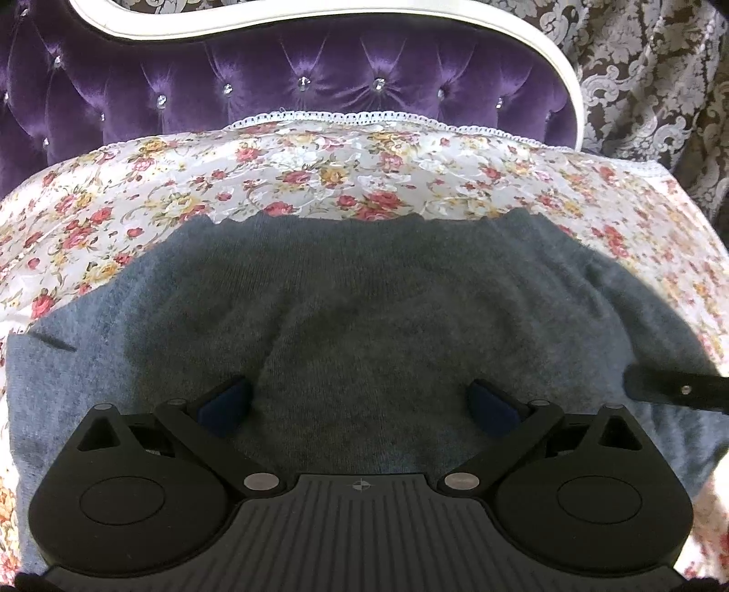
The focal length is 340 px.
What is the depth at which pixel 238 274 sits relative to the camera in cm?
17.0

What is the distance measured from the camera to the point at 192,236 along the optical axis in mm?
180

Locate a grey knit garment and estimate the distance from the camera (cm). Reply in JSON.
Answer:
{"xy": [365, 319], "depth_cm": 15.6}

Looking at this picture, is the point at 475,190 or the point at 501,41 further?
the point at 501,41

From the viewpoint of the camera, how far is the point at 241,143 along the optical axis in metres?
0.28

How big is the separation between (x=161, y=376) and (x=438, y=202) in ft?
0.74

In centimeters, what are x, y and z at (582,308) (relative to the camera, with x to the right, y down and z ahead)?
(13.9, 0.3, 18.1)

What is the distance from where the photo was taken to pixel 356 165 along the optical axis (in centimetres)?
27.9

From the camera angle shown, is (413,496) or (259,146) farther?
(259,146)

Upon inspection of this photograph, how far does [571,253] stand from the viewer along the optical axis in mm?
219

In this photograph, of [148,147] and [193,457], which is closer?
[193,457]

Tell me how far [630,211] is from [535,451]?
0.42 meters

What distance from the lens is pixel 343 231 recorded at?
197 millimetres

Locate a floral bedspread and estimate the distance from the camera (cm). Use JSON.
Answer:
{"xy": [319, 173], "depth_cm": 26.8}

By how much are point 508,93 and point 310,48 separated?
27.8 cm

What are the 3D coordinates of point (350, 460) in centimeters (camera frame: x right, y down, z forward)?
(-0.4, 5.5, 11.1)

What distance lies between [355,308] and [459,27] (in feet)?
1.39

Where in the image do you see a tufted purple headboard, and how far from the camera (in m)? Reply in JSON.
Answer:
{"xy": [274, 91], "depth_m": 0.346}

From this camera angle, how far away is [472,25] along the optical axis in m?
0.32

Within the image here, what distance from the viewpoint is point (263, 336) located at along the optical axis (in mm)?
145
